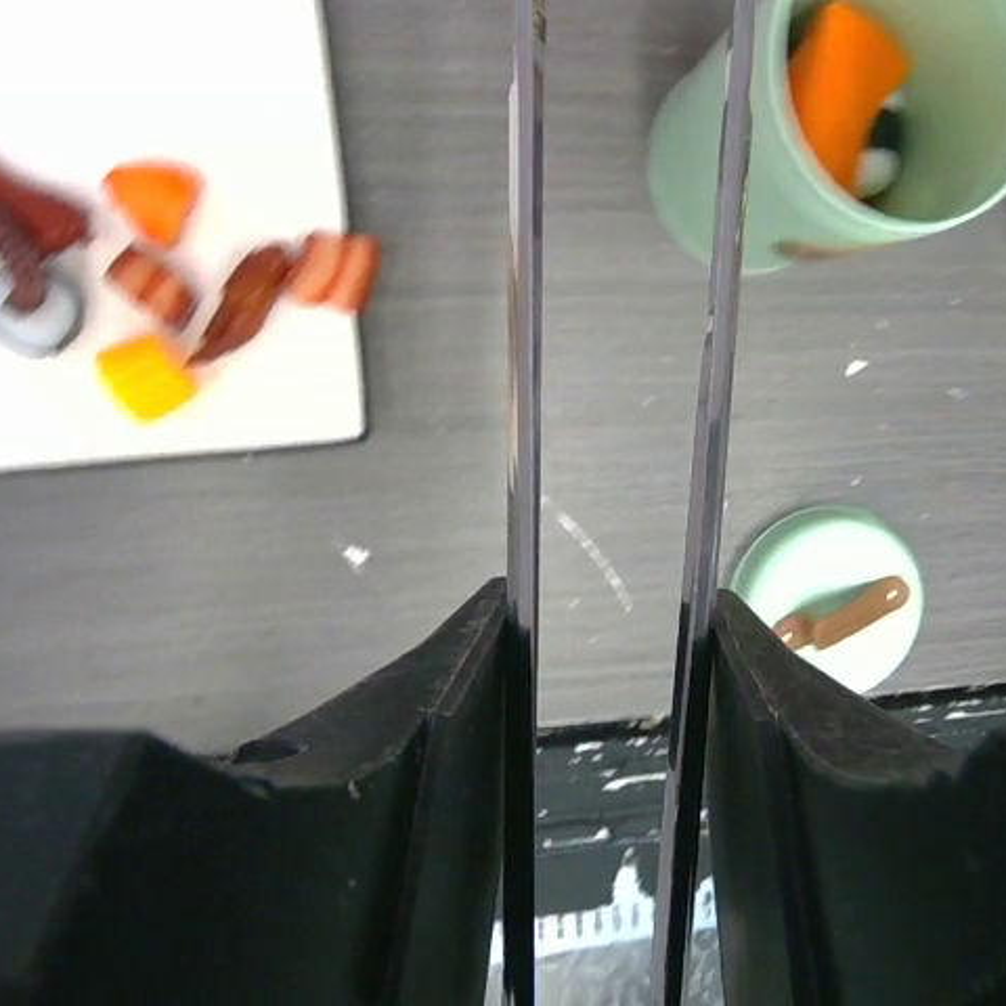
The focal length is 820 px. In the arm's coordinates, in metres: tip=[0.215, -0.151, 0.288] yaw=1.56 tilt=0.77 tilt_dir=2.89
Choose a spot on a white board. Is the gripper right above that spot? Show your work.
White board: at (68, 89)
Where the gripper would land: (485, 463)
Error right in the picture ~ -0.172 m
Error up in the picture ~ 0.159 m
Picture right, in the arm's axes = (cos(yaw), sin(yaw)) = (cos(1.56), sin(1.56)) = (0.011, 1.000)
Picture up, in the arm's axes = (-sin(yaw), cos(yaw)) = (-1.000, 0.011)
Move = error right * picture right + error up * picture up = -0.172 * (0.011, 1.000) + 0.159 * (-1.000, 0.011) = (-0.161, -0.170) m
Goal = tip + move = (0.215, -0.151) + (-0.161, -0.170) = (0.054, -0.321) m
Distance to move = sqrt((-0.161)**2 + (-0.170)**2) = 0.234 m
Lined up (within 0.02 m)? 0.234 >= 0.02, so no
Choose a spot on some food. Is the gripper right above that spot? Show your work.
Food: at (143, 372)
Where the gripper would land: (485, 463)
Error right in the picture ~ -0.142 m
Error up in the picture ~ 0.043 m
Picture right, in the arm's axes = (cos(yaw), sin(yaw)) = (cos(1.56), sin(1.56)) = (0.011, 1.000)
Picture up, in the arm's axes = (-sin(yaw), cos(yaw)) = (-1.000, 0.011)
Move = error right * picture right + error up * picture up = -0.142 * (0.011, 1.000) + 0.043 * (-1.000, 0.011) = (-0.045, -0.142) m
Goal = tip + move = (0.215, -0.151) + (-0.045, -0.142) = (0.170, -0.293) m
Distance to move = sqrt((-0.045)**2 + (-0.142)**2) = 0.149 m
Lined up (within 0.02 m)? 0.149 >= 0.02, so no
